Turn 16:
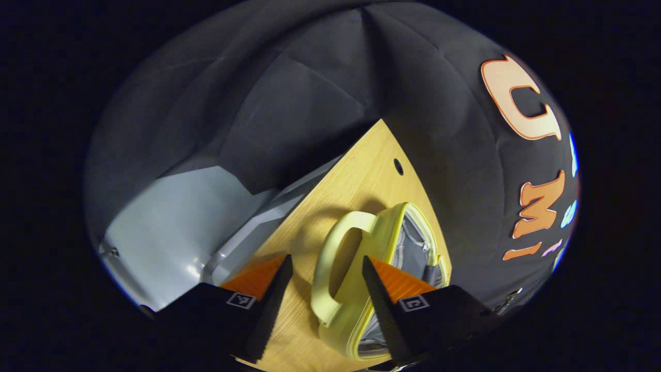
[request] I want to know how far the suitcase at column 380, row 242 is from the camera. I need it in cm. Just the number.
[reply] 17.3
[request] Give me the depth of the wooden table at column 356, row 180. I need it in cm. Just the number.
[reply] 27.5
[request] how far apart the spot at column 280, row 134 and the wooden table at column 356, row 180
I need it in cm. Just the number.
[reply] 42.7
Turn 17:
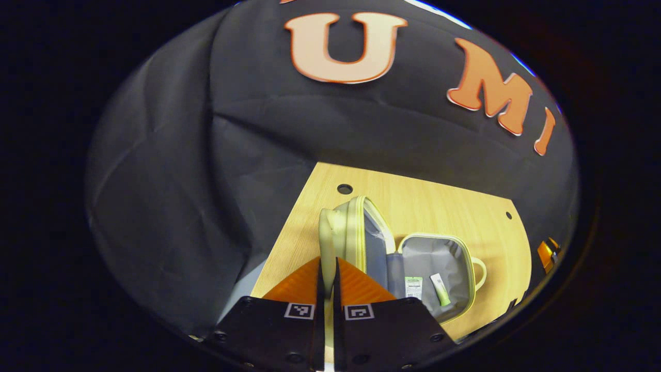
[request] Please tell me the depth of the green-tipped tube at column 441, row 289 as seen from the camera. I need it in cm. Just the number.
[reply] 27.9
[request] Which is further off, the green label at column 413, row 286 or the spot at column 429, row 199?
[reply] spot at column 429, row 199
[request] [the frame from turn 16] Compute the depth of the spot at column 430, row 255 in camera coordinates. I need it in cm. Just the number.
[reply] 29.5
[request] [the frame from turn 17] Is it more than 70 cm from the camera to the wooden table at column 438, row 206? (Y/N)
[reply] N.
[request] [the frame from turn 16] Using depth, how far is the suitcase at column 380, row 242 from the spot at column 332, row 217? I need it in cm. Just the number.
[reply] 7.0
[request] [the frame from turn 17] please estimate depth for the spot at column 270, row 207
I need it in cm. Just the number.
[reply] 79.4
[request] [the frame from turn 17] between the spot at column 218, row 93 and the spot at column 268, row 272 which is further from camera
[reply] spot at column 218, row 93
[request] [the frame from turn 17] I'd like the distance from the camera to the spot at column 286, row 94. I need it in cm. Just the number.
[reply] 42.4
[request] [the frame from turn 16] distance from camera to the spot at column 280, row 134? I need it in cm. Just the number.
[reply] 56.5
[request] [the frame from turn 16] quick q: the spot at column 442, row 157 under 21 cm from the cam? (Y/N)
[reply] N.
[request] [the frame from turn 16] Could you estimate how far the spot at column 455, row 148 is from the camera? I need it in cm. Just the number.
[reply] 40.4
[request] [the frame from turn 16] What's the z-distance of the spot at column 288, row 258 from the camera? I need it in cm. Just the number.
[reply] 12.9
